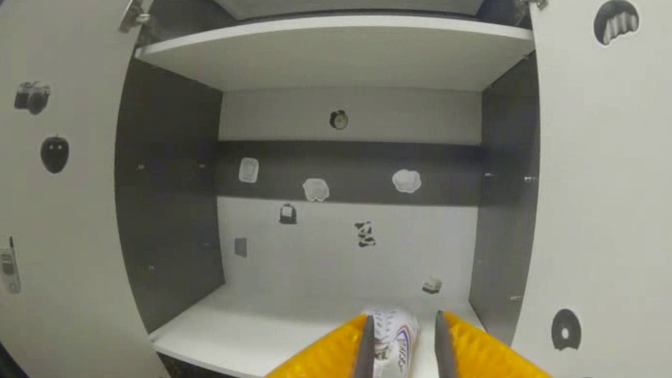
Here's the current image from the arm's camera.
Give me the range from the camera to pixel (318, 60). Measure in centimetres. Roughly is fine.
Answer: 40 centimetres.
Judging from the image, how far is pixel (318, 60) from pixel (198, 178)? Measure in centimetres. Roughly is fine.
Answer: 32 centimetres.
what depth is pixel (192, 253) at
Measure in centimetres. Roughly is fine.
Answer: 51 centimetres.
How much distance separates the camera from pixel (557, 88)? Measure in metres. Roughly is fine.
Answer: 0.19 metres.
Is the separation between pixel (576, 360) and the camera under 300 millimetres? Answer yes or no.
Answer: Yes.
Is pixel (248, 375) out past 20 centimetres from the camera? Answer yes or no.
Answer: Yes.
